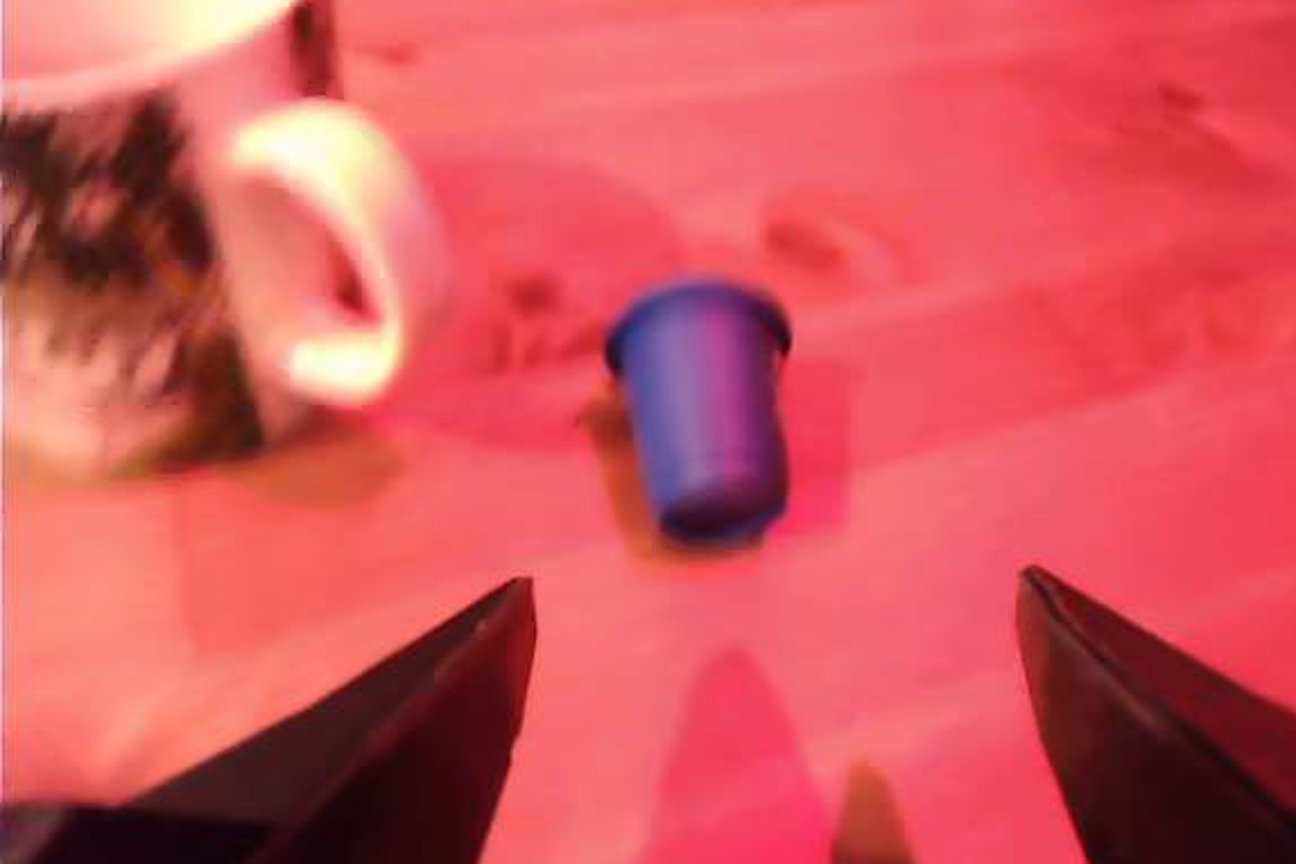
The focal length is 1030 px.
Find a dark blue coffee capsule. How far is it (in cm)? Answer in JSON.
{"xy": [704, 403], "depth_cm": 17.5}
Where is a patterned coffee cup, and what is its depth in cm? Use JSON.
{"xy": [161, 163], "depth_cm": 14.4}
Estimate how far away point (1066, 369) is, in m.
0.228
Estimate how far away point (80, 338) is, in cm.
15.8
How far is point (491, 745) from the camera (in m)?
0.116
